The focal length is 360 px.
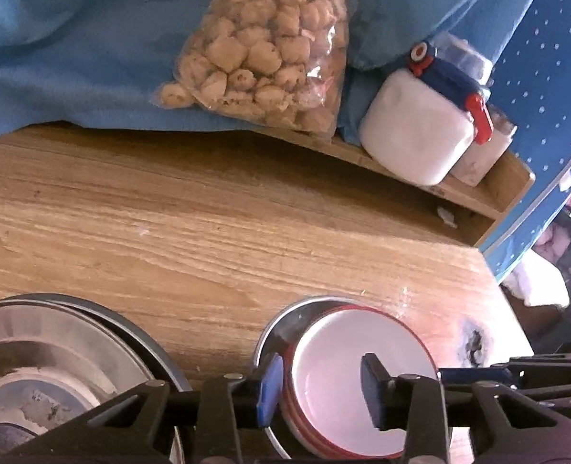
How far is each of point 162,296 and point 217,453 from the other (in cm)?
19.0

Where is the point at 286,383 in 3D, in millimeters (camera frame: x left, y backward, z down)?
(0, -160, 72)

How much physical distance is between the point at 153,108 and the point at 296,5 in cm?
15.3

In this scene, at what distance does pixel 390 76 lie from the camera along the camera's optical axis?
33.5 cm

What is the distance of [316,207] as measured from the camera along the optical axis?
385mm

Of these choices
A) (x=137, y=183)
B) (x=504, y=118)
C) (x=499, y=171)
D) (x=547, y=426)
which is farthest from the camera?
(x=499, y=171)

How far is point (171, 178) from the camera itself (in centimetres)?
33.1

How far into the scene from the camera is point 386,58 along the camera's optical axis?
12.71 inches

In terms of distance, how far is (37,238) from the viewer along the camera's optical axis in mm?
225

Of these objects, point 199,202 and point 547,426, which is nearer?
point 547,426

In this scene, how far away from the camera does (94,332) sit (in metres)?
0.17

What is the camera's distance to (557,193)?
47.6 cm

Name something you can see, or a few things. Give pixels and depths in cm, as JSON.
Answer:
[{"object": "white red-latched jar", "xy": [419, 128], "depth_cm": 32.1}, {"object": "wooden table", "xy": [174, 219], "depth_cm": 29.3}]

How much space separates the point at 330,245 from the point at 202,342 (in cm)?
16.8

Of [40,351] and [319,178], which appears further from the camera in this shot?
[319,178]

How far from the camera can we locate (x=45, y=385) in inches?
5.77

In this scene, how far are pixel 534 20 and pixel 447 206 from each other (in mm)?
326

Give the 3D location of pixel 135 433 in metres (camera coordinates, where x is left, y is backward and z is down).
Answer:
(0.035, -0.065, 0.043)
